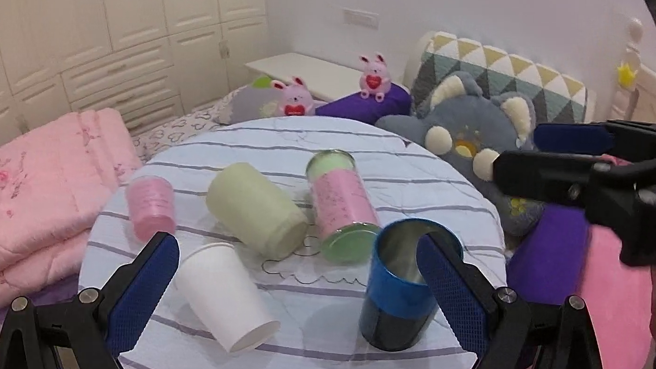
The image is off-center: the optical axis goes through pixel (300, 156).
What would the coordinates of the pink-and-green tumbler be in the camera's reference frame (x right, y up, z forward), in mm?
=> (47, -53, 282)
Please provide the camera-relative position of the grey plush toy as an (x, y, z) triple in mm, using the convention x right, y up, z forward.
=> (535, 52, 733)
